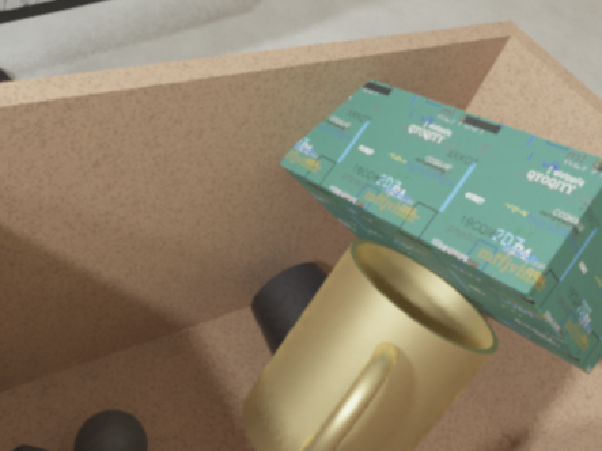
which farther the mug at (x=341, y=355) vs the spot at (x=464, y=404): the spot at (x=464, y=404)
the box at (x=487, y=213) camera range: 12 in
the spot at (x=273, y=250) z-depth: 19 in
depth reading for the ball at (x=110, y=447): 15 in
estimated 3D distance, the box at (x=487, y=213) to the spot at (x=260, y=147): 5 in
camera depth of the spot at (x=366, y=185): 14 in
